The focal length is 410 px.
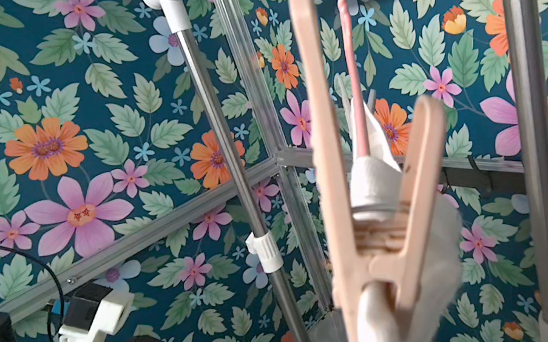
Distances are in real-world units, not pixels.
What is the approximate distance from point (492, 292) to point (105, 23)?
31.65 inches

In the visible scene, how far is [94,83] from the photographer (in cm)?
80.4

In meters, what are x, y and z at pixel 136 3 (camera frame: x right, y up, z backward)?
(-0.242, 0.294, -0.828)

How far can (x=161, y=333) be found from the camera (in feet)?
2.997

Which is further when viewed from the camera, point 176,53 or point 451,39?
point 176,53

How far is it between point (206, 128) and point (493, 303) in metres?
0.643

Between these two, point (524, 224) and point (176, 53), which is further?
point (176, 53)

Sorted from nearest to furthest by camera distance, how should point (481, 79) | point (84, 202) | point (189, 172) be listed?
point (481, 79) < point (84, 202) < point (189, 172)

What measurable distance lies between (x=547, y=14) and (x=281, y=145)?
0.635 metres

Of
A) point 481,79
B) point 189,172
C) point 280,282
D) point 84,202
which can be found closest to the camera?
point 481,79

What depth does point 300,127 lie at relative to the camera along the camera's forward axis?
0.888 meters

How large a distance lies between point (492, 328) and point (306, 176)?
48.8cm

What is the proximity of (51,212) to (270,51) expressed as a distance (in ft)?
1.511

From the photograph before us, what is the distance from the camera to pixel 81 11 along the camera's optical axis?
78.5 cm

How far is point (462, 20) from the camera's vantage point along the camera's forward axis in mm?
487

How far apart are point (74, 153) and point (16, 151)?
7.5cm

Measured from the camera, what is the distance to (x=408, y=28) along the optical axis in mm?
560

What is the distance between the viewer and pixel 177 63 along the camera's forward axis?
0.875 metres

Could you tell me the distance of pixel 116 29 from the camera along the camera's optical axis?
814 millimetres

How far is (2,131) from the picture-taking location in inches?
29.47

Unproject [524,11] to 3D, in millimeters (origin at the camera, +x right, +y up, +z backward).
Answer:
(146, 87, -208)

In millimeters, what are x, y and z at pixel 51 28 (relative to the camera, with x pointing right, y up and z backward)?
(-347, 221, -765)
